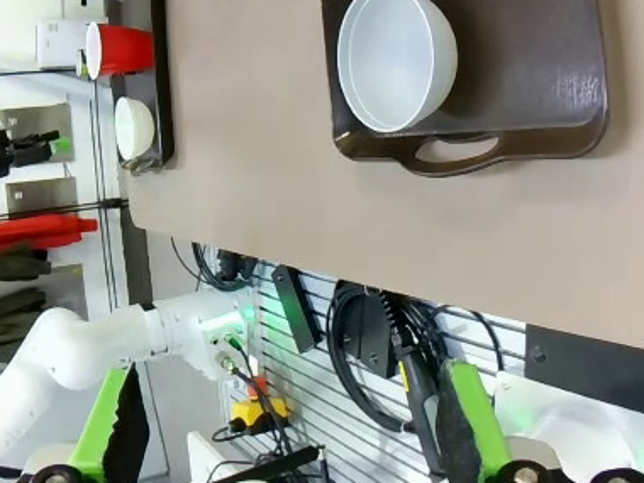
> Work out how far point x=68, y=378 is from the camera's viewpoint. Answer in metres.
1.008 m.
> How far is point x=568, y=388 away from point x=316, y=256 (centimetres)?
30.4 cm.
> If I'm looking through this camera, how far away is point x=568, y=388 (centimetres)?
56.6 cm.
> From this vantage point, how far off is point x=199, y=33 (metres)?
0.855 m.
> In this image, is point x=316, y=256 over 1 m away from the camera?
No.
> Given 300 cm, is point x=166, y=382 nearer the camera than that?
No.
